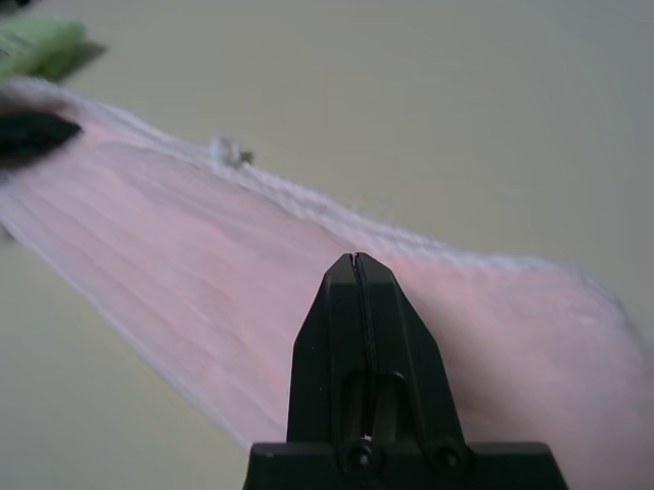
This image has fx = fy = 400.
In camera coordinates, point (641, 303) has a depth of 0.179 metres.
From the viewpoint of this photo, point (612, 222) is 0.197 metres away.
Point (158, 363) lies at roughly 0.213 metres from the camera.
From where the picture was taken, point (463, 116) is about 0.252 metres away.
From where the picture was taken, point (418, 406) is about 0.076 metres away.
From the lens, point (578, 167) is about 0.214 metres away.
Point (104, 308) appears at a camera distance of 0.239 metres.
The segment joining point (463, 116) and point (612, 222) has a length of 0.104 metres.
